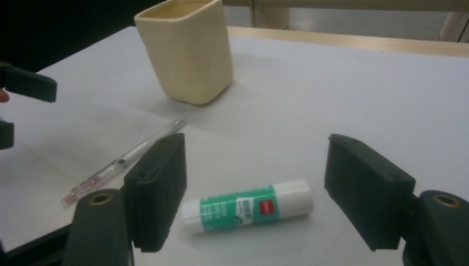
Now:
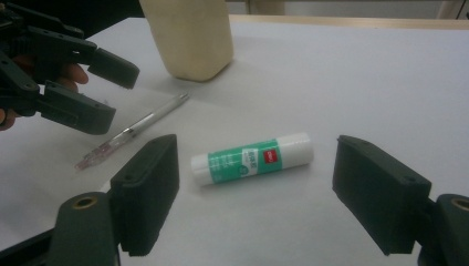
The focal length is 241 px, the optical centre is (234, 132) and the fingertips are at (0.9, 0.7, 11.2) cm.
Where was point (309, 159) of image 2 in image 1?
[308, 209]
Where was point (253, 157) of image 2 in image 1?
[248, 208]
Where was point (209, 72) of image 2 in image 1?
[207, 96]
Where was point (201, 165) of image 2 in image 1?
[192, 214]
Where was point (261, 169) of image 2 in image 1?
[257, 219]
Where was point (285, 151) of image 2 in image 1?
[283, 201]
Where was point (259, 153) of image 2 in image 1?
[254, 203]
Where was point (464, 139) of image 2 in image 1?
out of view
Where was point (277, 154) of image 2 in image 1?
[273, 205]
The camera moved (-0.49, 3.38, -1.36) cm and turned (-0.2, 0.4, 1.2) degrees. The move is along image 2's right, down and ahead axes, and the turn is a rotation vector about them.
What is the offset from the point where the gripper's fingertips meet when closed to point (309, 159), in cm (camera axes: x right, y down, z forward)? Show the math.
Same point in image 1: (308, 209)
Lens distortion: small
Without the rotation = (308, 209) rotated by (0.2, -0.4, -1.2) degrees = (308, 206)
Shift in y = 206 − 159 = 47 px
Pixels from centre = 206 − 132 = 74 px
Depth = (focal length × move down − pixels from centre × move ahead) / shift = (241 × 3.38 − 74 × (-1.36)) / 47 = (814.58 − (-100.64)) / 47 = 915.22 / 47 = 19.5 cm
Right of the camera = (x − centre x) × depth / focal length = (309 − 234) × 19.5 / 241 = 6.1 cm
Down from the camera = (y − centre y) × depth / focal length = (159 − 132) × 19.5 / 241 = 2.2 cm
From the fingertips = (right, down, depth) − fingertips = (6.1, 2.2, 19.5) − (0.9, 0.7, 11.2) = (5.2, 1.5, 8.3) cm
Between the fingers? no
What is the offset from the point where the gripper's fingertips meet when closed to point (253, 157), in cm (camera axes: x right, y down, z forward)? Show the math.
Same point in image 1: (248, 208)
Lens distortion: small
Without the rotation = (248, 208) rotated by (0.2, -0.4, -1.2) degrees = (248, 207)
Shift in y = 207 − 157 = 50 px
Pixels from centre = 207 − 132 = 75 px
Depth = (focal length × move down − pixels from centre × move ahead) / shift = (241 × 3.38 − 75 × (-1.36)) / 50 = (814.58 − (-102)) / 50 = 916.58 / 50 = 18.3 cm
Right of the camera = (x − centre x) × depth / focal length = (253 − 234) × 18.3 / 241 = 1.4 cm
Down from the camera = (y − centre y) × depth / focal length = (157 − 132) × 18.3 / 241 = 1.9 cm
From the fingertips = (right, down, depth) − fingertips = (1.4, 1.9, 18.3) − (0.9, 0.7, 11.2) = (0.5, 1.2, 7.1) cm
Between the fingers? no
